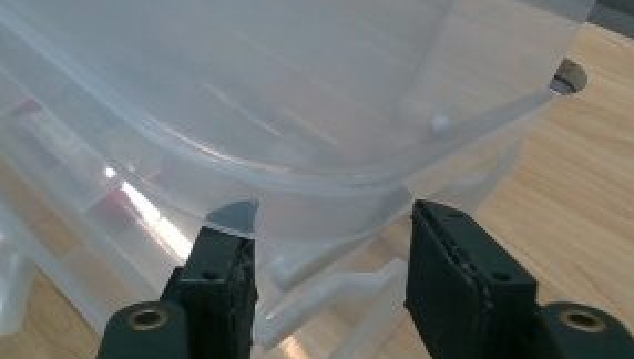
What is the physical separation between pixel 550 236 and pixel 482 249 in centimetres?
24.4

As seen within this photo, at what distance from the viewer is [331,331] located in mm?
258

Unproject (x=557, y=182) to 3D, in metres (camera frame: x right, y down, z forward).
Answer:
(0.157, 0.003, 0.324)

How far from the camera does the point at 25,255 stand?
0.615 ft

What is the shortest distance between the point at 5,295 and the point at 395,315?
19.0cm

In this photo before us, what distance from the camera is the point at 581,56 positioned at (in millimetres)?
406

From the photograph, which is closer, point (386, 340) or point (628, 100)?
point (386, 340)

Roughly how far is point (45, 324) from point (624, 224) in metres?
0.348

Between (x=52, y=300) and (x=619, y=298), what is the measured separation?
323 mm

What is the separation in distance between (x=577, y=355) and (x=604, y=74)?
39.3 centimetres

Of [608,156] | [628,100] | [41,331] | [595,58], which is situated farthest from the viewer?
[595,58]

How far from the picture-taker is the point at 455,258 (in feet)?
0.278

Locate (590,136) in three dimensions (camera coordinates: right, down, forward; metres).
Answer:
(0.192, -0.030, 0.350)

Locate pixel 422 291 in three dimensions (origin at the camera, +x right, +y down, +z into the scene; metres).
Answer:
(0.021, 0.023, 0.097)

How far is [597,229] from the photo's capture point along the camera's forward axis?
0.302 meters

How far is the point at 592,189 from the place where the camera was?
0.321 m

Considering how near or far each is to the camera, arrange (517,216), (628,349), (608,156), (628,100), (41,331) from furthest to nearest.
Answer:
1. (628,100)
2. (608,156)
3. (517,216)
4. (41,331)
5. (628,349)

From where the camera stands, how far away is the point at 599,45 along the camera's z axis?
41.5cm

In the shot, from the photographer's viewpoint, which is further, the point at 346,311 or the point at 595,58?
the point at 595,58

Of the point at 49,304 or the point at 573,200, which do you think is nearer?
the point at 49,304

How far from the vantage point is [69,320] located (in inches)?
10.23

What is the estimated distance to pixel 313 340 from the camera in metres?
0.255

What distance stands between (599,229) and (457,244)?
26.2 centimetres
